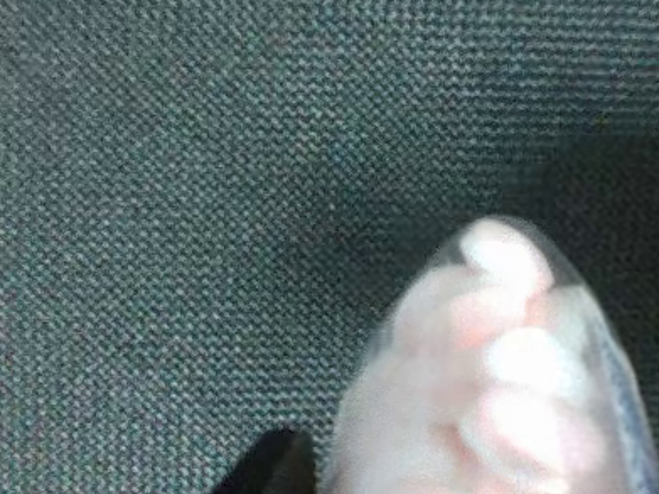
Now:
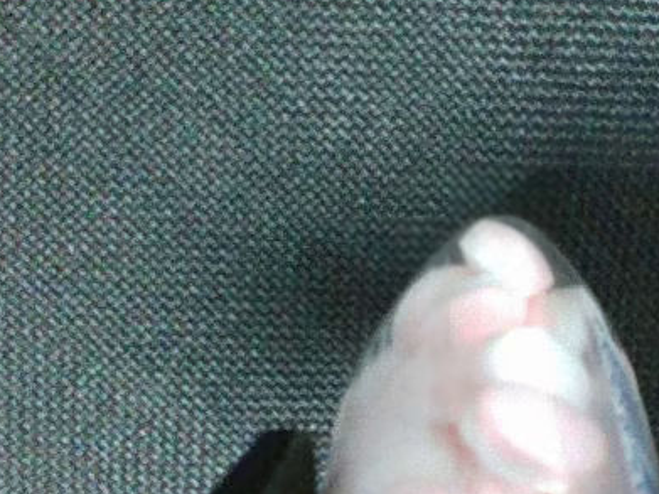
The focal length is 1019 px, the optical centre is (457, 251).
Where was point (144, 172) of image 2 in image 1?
[133, 187]
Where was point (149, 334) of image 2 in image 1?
[140, 335]
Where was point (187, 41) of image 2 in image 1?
[172, 68]
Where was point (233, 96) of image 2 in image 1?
[213, 117]
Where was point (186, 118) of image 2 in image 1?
[171, 137]
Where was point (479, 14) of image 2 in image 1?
[432, 38]
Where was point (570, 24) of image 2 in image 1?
[512, 46]
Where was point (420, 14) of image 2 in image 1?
[379, 39]
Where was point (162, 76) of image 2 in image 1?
[149, 100]
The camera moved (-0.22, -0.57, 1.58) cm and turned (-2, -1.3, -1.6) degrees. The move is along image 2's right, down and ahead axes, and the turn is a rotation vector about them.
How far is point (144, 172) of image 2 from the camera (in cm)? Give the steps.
Match in image 1: (133, 187)
Lens distortion: small
Corrected for the turn = (133, 187) rotated by (2, 1.3, 1.6) degrees = (160, 143)
Disparity in y = 143 - 172 = -29 px
Pixels from centre = 143 - 251 = -108 px
Depth = (focal length * move down - pixels from centre * move ahead) / disparity = (1019 * (-0.57) - (-108) * 1.58) / (-29) = (-580.83 - (-170.64)) / (-29) = -410.19 / (-29) = 14.1 cm
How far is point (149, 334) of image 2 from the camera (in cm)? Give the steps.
Match in image 1: (140, 335)
Lens distortion: small
Corrected for the turn = (140, 335) rotated by (2, 1.3, 1.6) degrees = (164, 290)
Disparity in y = 290 - 334 = -44 px
Pixels from centre = 290 - 251 = 39 px
Depth = (focal length * move down - pixels from centre * move ahead) / disparity = (1019 * (-0.57) - 39 * 1.58) / (-44) = (-580.83 - 61.62) / (-44) = -642.45 / (-44) = 14.6 cm
